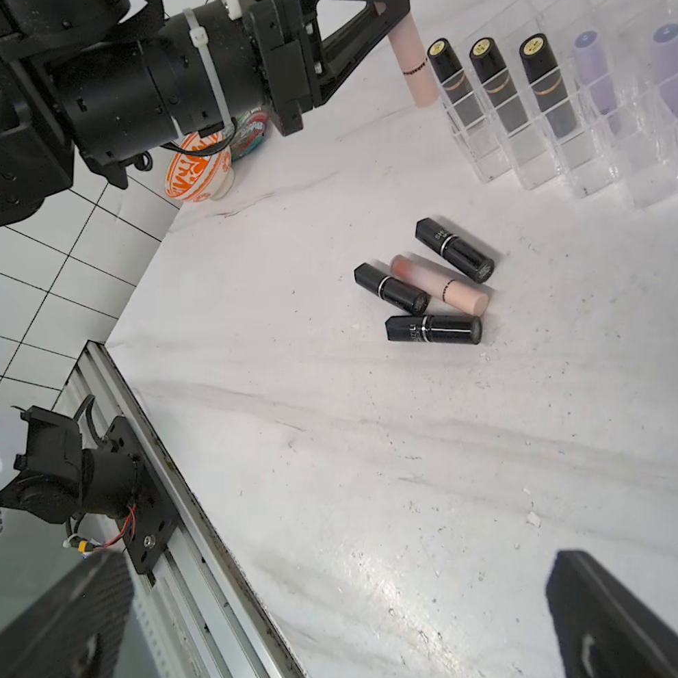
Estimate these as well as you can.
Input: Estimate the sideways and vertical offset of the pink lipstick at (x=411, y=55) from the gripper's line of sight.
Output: right by 4 cm and up by 9 cm
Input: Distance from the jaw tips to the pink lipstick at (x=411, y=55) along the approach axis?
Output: roughly 27 cm
